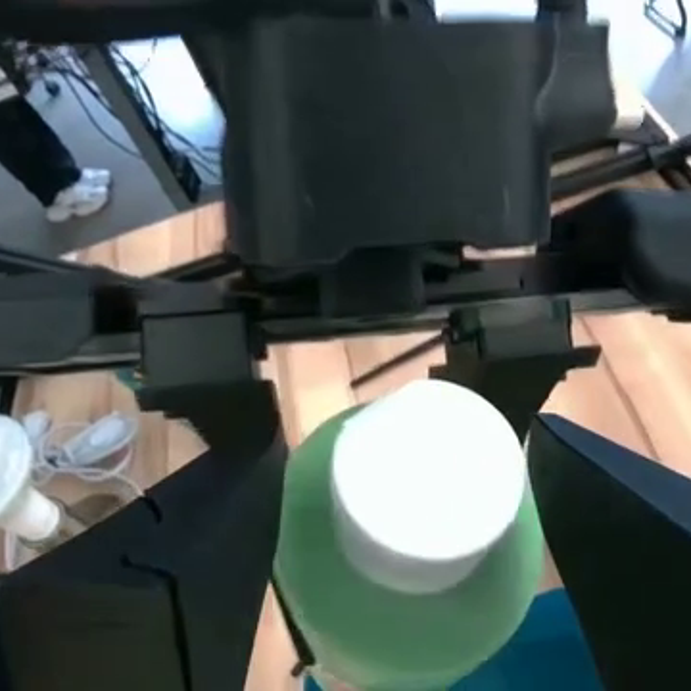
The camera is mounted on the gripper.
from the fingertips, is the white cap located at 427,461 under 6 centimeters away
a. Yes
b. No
a
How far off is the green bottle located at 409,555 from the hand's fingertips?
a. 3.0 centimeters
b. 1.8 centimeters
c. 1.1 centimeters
a
